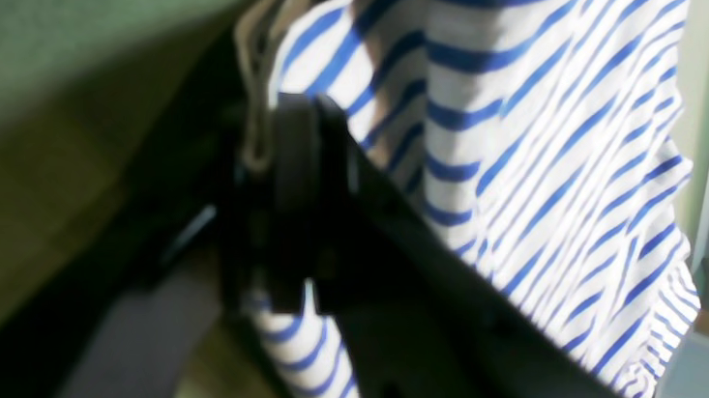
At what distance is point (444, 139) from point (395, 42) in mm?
32

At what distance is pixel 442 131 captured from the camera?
158 millimetres

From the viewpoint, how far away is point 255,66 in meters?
0.120

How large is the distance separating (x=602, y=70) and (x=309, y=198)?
10.76 inches

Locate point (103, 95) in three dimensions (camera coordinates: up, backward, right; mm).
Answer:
(23, -106, -54)

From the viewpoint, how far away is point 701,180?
2.063ft

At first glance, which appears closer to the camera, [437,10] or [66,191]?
[66,191]

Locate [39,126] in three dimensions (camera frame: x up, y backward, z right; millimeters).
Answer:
(15, -97, -64)

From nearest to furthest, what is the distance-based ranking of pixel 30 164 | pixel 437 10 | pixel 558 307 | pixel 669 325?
pixel 30 164
pixel 437 10
pixel 558 307
pixel 669 325

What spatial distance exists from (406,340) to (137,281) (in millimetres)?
37

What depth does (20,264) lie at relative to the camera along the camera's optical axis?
10.2cm

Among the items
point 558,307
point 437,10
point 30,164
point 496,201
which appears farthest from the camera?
point 558,307

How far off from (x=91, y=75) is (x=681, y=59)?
0.465m

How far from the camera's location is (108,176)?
11.2cm

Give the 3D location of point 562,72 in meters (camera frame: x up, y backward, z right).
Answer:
(0.065, -0.282, 0.103)

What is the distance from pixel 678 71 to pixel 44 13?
0.476m

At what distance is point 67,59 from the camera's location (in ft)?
0.322

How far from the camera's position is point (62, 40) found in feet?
0.316

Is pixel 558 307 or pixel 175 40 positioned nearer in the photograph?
pixel 175 40

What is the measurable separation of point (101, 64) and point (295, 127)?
4.5 cm

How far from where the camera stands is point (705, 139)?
1.956 ft

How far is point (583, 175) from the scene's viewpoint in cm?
33.7

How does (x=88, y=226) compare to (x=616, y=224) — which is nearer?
(x=88, y=226)
